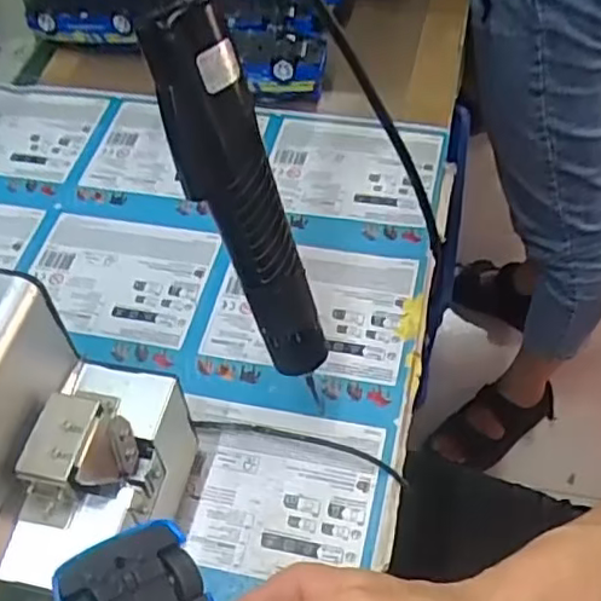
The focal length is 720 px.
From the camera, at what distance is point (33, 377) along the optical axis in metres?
0.36

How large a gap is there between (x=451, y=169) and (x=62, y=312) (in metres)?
0.31

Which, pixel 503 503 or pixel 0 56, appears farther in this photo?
pixel 0 56

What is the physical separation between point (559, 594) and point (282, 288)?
0.20m

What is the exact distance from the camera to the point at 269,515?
0.41 meters

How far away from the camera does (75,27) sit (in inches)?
28.10

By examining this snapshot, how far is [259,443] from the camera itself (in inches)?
17.14

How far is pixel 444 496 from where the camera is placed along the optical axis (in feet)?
2.11

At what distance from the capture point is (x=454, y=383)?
1.39 metres

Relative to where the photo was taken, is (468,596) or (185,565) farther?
(468,596)

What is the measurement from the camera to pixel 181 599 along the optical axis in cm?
25.6

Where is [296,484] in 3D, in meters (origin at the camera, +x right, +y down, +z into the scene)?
(-0.002, 0.109, 0.417)

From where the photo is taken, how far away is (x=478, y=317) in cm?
146.4

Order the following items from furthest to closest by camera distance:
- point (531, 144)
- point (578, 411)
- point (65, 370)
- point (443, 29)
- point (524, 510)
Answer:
point (578, 411)
point (531, 144)
point (443, 29)
point (524, 510)
point (65, 370)

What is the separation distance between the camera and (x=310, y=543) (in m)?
0.39

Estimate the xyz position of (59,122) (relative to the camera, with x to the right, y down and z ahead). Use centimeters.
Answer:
(-21.5, -15.5, 66.4)

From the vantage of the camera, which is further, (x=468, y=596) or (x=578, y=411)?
(x=578, y=411)

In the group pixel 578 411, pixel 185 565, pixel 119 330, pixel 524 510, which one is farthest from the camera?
pixel 578 411

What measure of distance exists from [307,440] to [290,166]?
264mm

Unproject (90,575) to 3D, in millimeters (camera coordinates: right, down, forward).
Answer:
(-77, 100, 249)

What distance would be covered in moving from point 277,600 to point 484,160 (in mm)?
1373

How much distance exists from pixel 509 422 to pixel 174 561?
1.05 metres

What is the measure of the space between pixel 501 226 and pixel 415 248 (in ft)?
3.85
